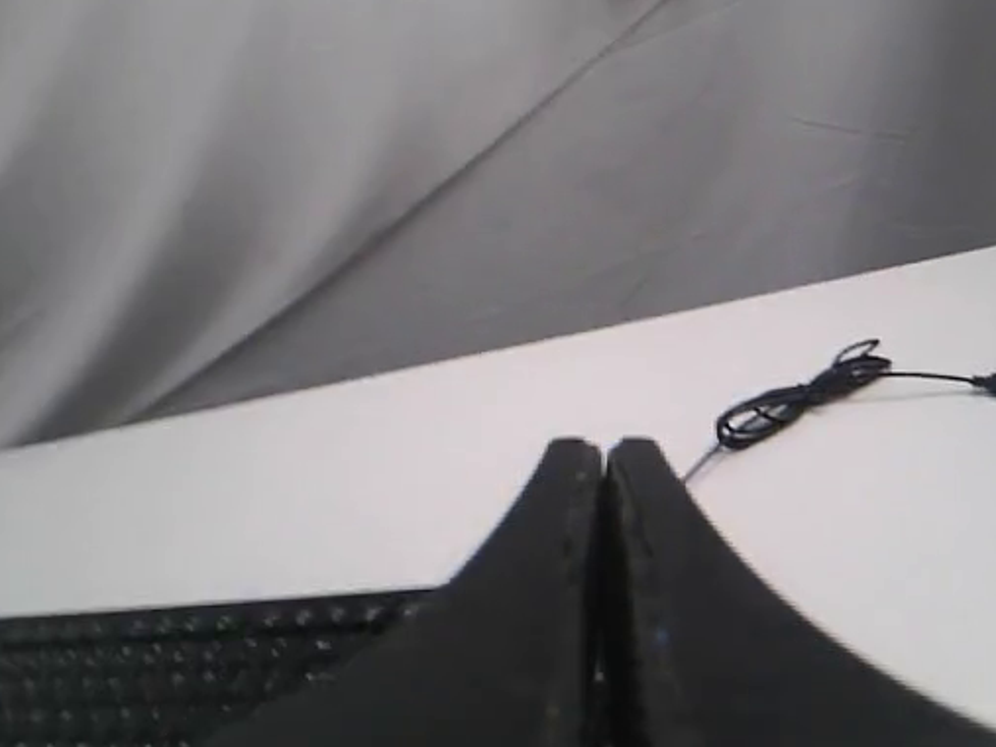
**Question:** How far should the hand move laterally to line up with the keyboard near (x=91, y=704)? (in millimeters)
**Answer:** left 232mm

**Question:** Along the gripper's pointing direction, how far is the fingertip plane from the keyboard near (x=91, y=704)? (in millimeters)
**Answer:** approx. 263mm

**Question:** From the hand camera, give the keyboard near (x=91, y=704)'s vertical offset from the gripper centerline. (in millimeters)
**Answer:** down 269mm

